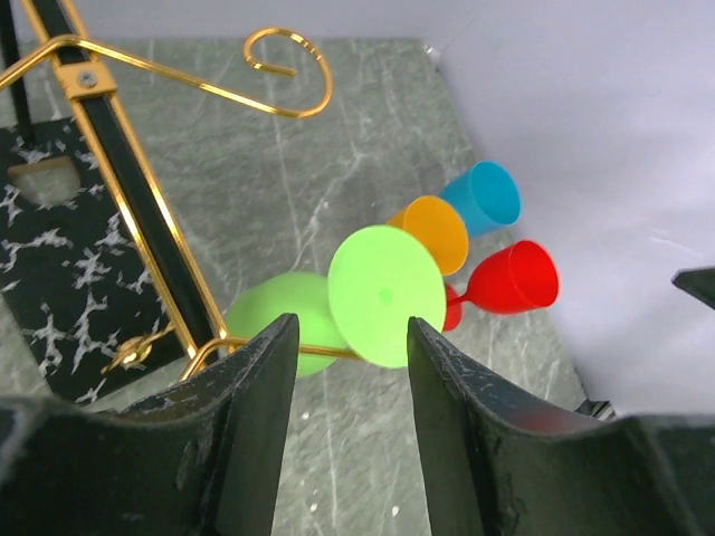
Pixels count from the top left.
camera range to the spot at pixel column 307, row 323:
275 millimetres
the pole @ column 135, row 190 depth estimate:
190 millimetres
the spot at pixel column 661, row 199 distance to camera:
615 millimetres
